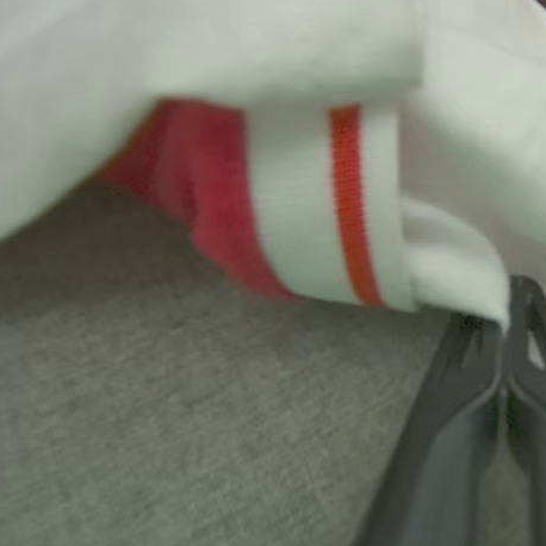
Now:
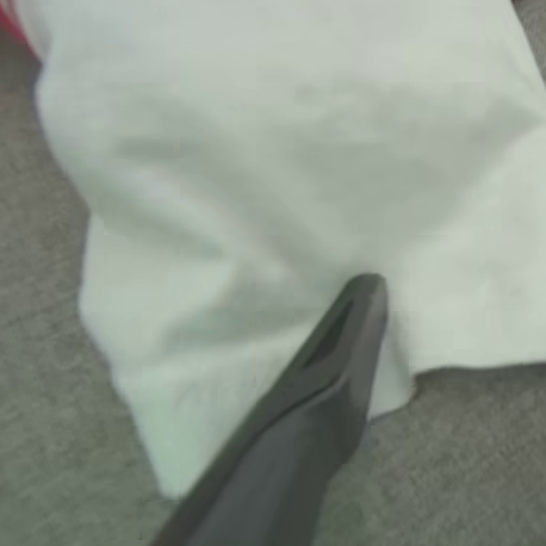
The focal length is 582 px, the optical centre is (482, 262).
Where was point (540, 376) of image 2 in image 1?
moved
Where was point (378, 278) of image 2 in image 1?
moved
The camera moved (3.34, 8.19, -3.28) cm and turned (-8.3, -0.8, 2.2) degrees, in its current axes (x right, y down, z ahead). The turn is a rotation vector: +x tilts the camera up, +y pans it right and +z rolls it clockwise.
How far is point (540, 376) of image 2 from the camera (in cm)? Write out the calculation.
Match in image 1: it moved, so can't triangulate
Depth: about 10.0 cm
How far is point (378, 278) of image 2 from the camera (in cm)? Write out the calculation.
Match in image 1: it moved, so can't triangulate
Depth: about 9.6 cm
